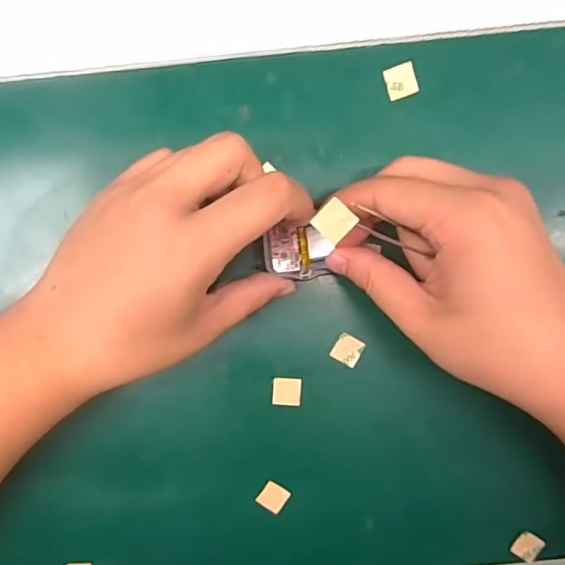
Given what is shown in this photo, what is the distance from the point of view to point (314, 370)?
0.951 feet

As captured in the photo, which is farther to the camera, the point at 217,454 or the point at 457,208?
the point at 217,454

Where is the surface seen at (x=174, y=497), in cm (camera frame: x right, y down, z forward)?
(-6.4, 12.6, 28.5)

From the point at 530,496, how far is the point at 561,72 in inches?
9.23

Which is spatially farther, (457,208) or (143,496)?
(143,496)

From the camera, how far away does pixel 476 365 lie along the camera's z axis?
0.764 ft

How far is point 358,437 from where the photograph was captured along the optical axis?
0.970 feet

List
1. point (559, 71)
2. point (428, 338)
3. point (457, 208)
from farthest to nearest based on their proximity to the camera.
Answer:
point (559, 71) → point (428, 338) → point (457, 208)

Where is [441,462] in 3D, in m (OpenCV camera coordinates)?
(0.092, 0.107, 0.303)

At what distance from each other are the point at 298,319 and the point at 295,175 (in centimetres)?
7.7

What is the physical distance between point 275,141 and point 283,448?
0.554 ft

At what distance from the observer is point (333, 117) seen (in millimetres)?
288

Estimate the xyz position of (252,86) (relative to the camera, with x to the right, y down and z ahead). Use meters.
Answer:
(-0.018, -0.100, 0.284)

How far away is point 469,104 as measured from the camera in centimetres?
30.0

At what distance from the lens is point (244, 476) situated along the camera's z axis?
289 millimetres

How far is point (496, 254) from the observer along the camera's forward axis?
8.46 inches

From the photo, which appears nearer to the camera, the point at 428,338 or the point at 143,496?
the point at 428,338

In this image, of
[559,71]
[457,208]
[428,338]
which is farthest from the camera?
[559,71]

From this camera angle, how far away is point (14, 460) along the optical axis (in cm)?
23.9

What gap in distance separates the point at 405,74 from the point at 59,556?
12.90 inches

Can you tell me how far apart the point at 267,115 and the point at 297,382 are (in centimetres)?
14.4

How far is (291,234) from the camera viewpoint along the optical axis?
278 millimetres

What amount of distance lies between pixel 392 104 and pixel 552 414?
0.17 meters
